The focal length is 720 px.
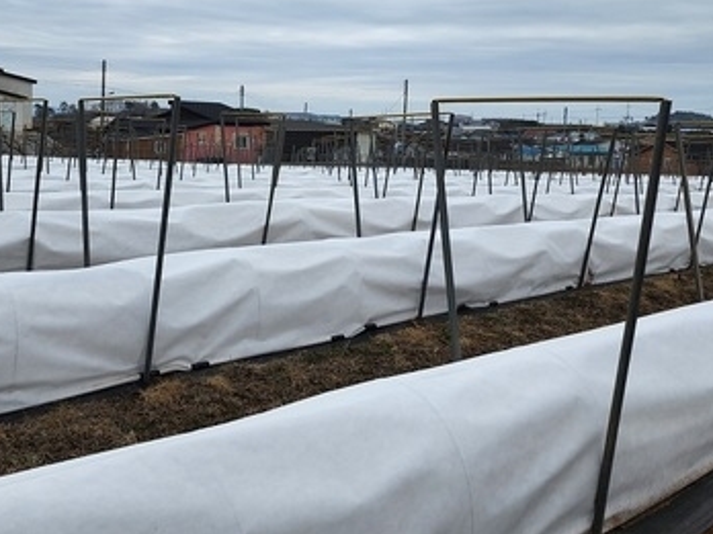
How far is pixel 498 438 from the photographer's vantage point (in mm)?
2555

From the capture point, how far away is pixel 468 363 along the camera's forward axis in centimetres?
285

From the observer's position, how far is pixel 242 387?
4698 millimetres

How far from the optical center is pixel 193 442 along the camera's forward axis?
2040 mm

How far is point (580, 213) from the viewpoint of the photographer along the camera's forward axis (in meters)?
12.2

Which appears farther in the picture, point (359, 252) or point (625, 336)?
point (359, 252)

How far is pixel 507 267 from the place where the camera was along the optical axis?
24.2ft

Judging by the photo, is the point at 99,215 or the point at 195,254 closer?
the point at 195,254

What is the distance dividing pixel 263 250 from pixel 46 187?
736cm

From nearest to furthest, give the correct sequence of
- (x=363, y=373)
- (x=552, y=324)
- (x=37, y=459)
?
(x=37, y=459)
(x=363, y=373)
(x=552, y=324)

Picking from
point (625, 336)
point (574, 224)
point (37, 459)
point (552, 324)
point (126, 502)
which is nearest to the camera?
point (126, 502)

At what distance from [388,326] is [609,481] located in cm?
336

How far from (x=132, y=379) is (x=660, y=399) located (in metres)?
3.04

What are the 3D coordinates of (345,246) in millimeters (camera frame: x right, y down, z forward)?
(-102, -177, 5991)

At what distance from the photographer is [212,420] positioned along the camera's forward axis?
13.9 feet

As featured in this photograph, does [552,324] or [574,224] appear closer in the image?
[552,324]

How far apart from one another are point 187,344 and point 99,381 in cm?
65

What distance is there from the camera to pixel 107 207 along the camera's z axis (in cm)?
960

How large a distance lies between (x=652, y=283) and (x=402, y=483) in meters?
7.66

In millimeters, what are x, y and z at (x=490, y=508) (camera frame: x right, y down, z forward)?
(426, 774, 2487)

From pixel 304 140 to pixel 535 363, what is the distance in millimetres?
34919

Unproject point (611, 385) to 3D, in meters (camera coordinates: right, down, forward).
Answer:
(1.01, 0.46, 3.06)

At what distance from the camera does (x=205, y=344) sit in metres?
5.00
